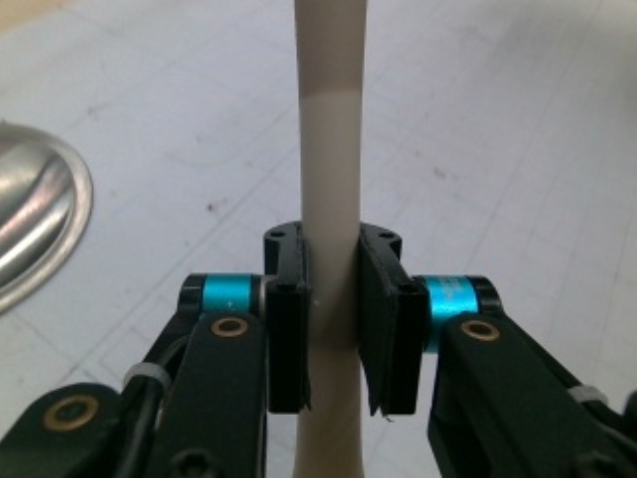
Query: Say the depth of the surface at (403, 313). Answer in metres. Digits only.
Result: 0.077
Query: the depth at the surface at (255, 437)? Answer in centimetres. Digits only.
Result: 4.9
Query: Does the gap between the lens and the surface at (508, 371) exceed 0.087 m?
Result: No
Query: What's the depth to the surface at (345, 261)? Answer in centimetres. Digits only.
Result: 9.6
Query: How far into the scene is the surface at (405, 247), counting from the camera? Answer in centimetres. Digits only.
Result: 24.6
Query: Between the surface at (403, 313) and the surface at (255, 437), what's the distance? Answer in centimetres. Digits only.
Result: 3.7
